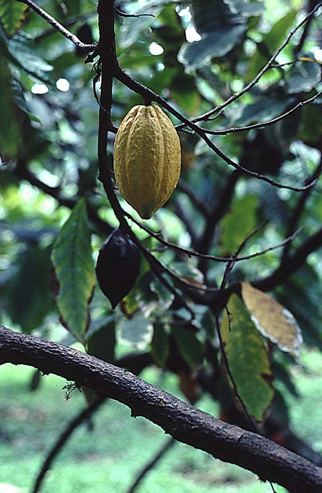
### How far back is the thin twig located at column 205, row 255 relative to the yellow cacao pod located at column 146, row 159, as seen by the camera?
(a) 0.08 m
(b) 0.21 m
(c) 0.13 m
(b)

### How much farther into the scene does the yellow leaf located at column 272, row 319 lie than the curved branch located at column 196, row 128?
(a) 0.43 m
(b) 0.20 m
(a)

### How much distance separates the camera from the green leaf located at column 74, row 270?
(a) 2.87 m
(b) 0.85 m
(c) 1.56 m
(c)

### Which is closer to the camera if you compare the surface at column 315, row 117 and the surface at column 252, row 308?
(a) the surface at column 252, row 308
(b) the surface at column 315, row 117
(a)

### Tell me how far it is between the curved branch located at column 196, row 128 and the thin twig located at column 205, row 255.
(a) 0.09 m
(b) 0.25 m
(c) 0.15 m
(b)

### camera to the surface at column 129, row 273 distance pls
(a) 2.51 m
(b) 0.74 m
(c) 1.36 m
(c)

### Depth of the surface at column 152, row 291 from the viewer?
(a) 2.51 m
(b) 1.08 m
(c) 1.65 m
(c)

